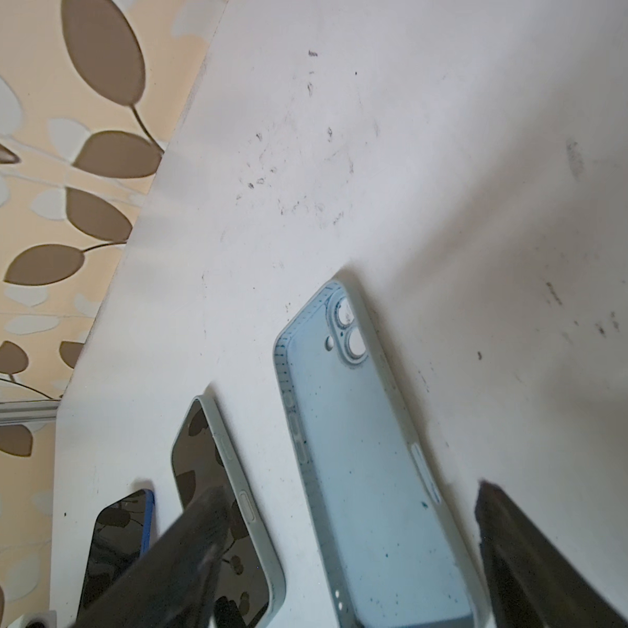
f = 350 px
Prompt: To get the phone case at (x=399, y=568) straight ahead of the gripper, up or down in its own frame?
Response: down

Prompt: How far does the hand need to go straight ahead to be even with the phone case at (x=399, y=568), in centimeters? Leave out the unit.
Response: 2.6

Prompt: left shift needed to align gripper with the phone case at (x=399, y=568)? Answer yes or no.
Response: No

